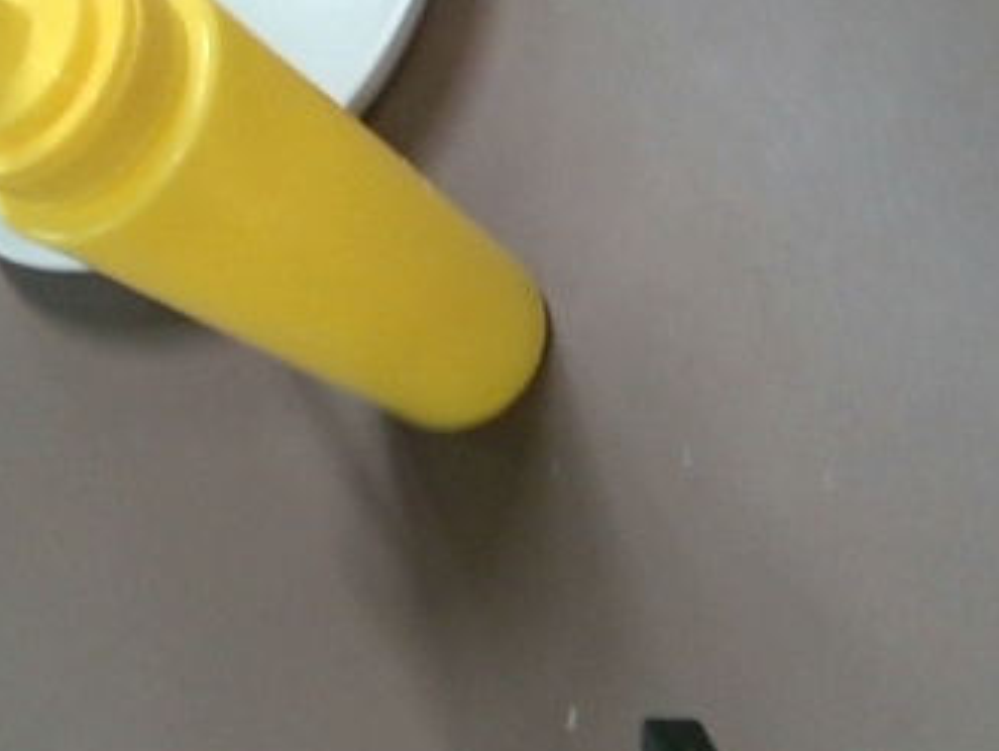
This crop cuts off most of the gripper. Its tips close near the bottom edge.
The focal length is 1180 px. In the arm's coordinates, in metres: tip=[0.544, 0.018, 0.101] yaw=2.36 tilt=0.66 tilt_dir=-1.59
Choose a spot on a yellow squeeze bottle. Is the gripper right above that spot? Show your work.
Yellow squeeze bottle: pixel (131, 128)
Going straight down, the gripper lands at: (557, 736)
Gap right in the image ≈ -0.007 m
Gap up in the image ≈ 0.081 m
Image right, in the arm's axes = (cos(yaw), sin(yaw)) = (cos(2.36), sin(2.36)) = (-0.710, 0.704)
Image up, in the arm's axes = (-sin(yaw), cos(yaw)) = (-0.704, -0.710)
Move = gap right · image right + gap up · image up = -0.007 · (-0.710, 0.704) + 0.081 · (-0.704, -0.710) = (-0.052, -0.062) m
Target = tip + move = (0.544, 0.018) + (-0.052, -0.062) = (0.492, -0.044) m
Length of the move = √((-0.052)² + (-0.062)²) = 0.081 m
Lined up (within 0.02 m)? 0.081 ≥ 0.02, so no
